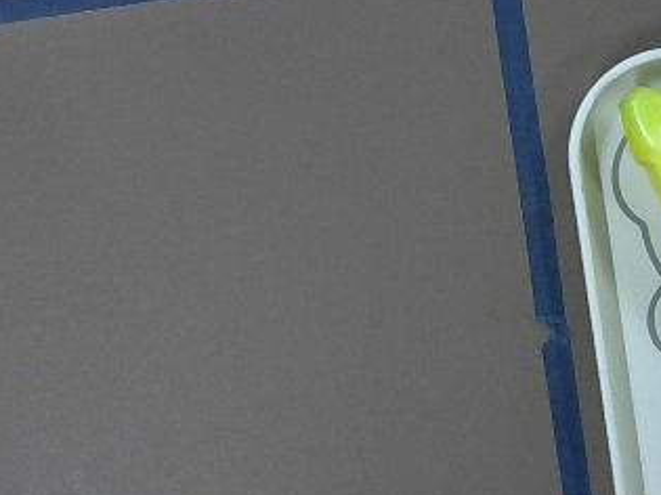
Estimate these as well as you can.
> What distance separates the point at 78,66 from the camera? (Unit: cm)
33.9 centimetres
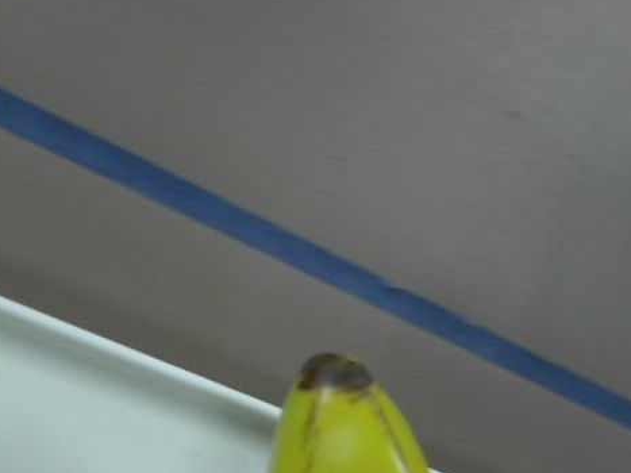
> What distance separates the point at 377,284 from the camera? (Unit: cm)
20.4 centimetres
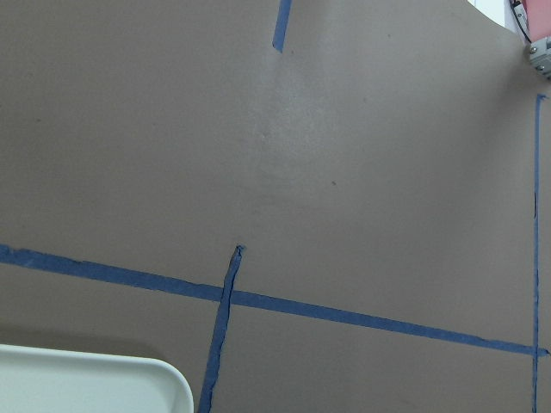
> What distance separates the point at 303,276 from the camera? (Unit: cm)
32.0 centimetres
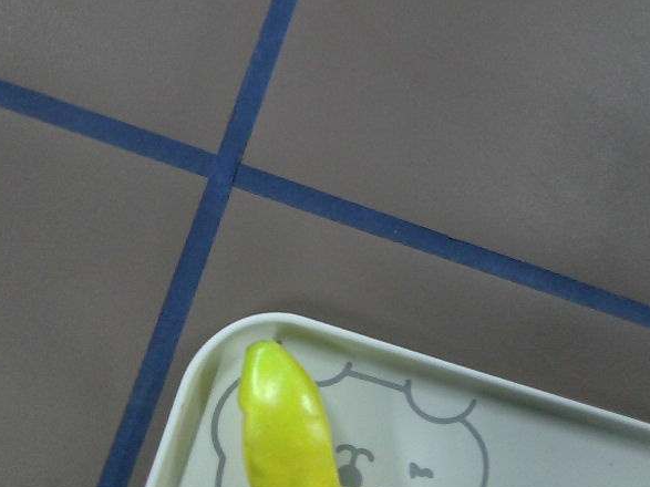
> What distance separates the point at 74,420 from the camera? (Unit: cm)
18.4 centimetres
